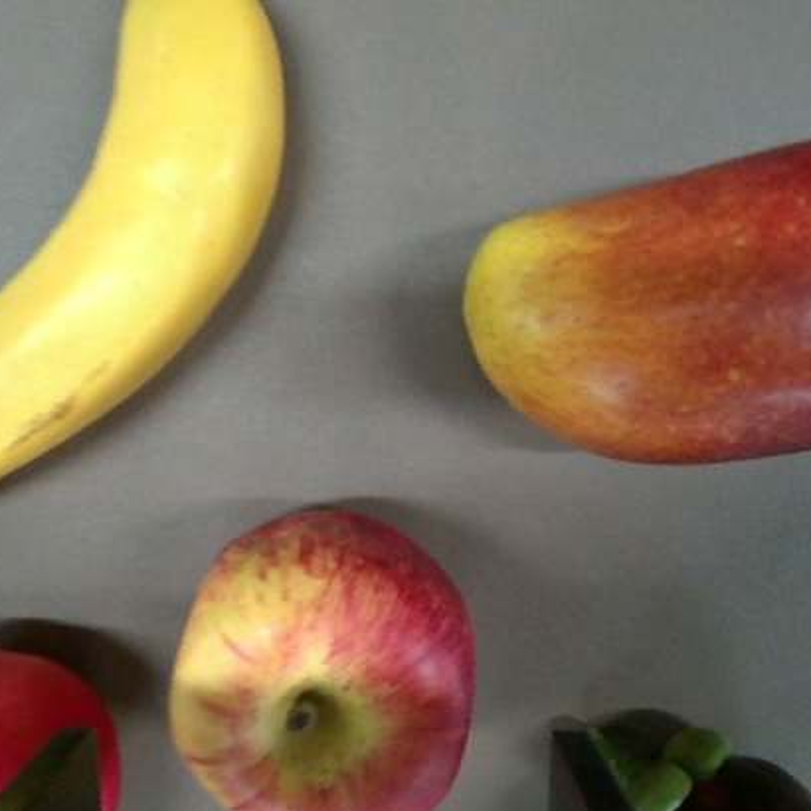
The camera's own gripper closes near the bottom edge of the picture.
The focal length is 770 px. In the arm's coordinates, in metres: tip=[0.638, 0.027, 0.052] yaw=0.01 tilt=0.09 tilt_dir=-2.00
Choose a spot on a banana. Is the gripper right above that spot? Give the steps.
Banana: pixel (157, 236)
Spot straight below the gripper: (324, 773)
Error right in the image ≈ -0.036 m
Error up in the image ≈ 0.114 m
Image right, in the arm's axes = (cos(yaw), sin(yaw)) = (cos(0.01), sin(0.01)) = (1.000, 0.010)
Image up, in the arm's axes = (-sin(yaw), cos(yaw)) = (-0.010, 1.000)
Move = error right × image right + error up × image up = -0.036 × (1.000, 0.010) + 0.114 × (-0.010, 1.000) = (-0.037, 0.114) m
Goal = tip + move = (0.638, 0.027) + (-0.037, 0.114) = (0.601, 0.141) m
Distance to move = √((-0.037)² + 0.114²) = 0.120 m
Lined up (within 0.02 m)? 0.120 ≥ 0.02, so no
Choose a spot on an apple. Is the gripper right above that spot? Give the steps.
Apple: pixel (323, 671)
Spot straight below the gripper: (324, 773)
Error right in the image ≈ 0.001 m
Error up in the image ≈ 0.025 m
Image right, in the arm's axes = (cos(yaw), sin(yaw)) = (cos(0.01), sin(0.01)) = (1.000, 0.010)
Image up, in the arm's axes = (-sin(yaw), cos(yaw)) = (-0.010, 1.000)
Move = error right × image right + error up × image up = 0.001 × (1.000, 0.010) + 0.025 × (-0.010, 1.000) = (0.001, 0.025) m
Goal = tip + move = (0.638, 0.027) + (0.001, 0.025) = (0.639, 0.052) m
Distance to move = √(0.001² + 0.025²) = 0.025 m
Lined up (within 0.02 m)? 0.025 ≥ 0.02, so no
